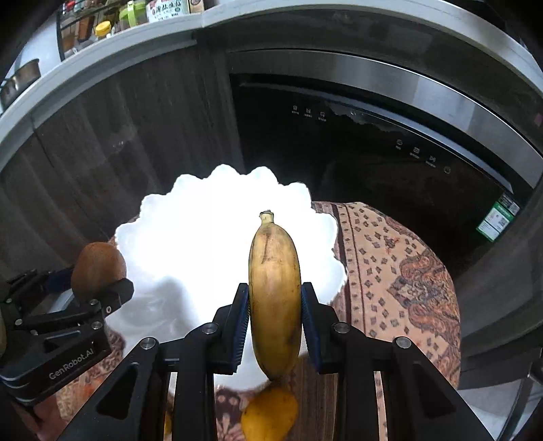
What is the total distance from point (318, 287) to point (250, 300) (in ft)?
0.361

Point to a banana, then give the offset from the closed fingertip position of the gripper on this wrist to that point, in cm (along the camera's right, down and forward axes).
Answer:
[275, 291], offset (-0.1, -0.7, -2.8)

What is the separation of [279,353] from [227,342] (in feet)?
0.121

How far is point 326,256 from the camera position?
210 millimetres

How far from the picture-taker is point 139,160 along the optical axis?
35.2 cm

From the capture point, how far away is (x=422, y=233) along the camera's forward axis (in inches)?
12.44

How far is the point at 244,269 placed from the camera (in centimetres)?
26.0

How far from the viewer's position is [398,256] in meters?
0.259

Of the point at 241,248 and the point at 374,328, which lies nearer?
the point at 374,328

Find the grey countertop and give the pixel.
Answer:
(102, 44)

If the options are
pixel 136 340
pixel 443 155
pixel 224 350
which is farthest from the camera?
pixel 443 155

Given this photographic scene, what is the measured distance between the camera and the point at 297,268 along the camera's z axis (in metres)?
0.116

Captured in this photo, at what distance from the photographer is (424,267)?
9.57 inches

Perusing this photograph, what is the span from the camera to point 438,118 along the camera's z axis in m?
0.180

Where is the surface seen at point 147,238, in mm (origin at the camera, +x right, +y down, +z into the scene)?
(-178, 7, 256)

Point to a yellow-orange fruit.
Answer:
[269,414]

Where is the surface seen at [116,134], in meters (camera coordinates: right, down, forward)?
(-0.301, -0.187, 0.280)

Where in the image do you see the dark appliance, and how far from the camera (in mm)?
(391, 152), 269 mm

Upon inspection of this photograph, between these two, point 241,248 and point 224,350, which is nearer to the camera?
point 224,350

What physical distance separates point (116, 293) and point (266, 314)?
0.392 feet

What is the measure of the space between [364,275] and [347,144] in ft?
0.706
